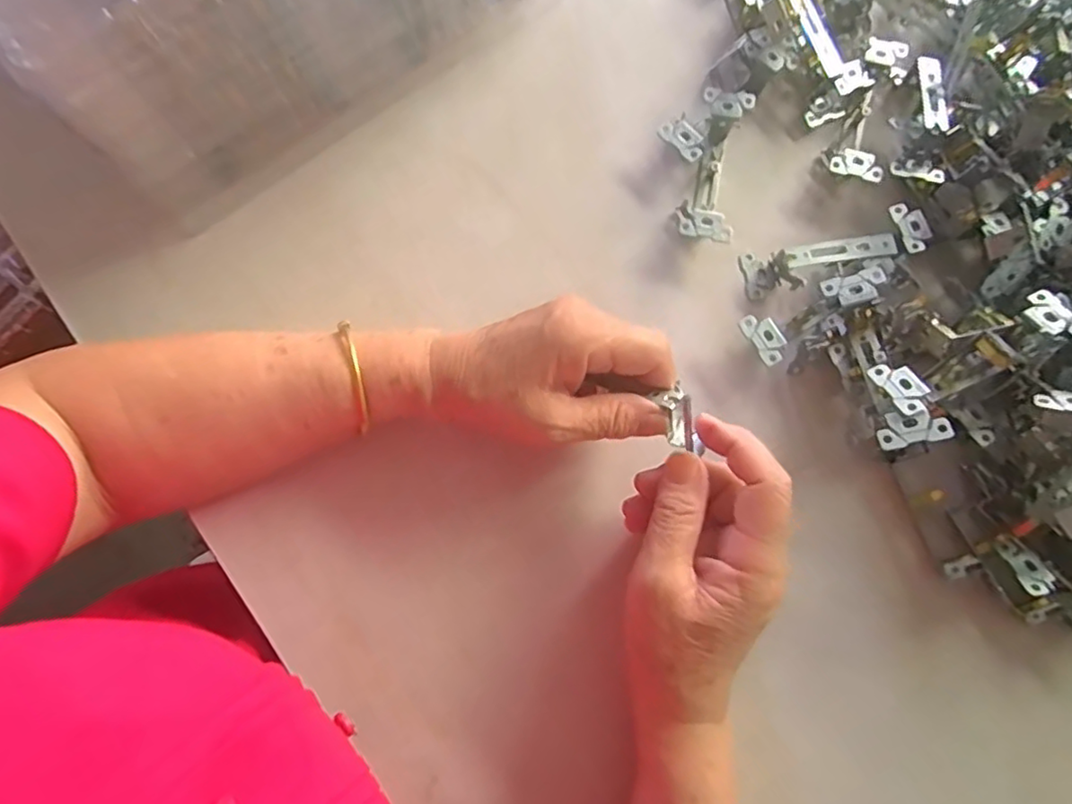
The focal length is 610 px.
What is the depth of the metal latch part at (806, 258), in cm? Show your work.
Edge pixels: (743, 280), (895, 238)
Physical span ~ 9.8 cm
Span in the image = sqrt((895 - 743)**2 + (280 - 238)**2) = 158 px
Distance = focal length * physical span / span in the image = 610 * 9.8 / 158 = 37.8 cm
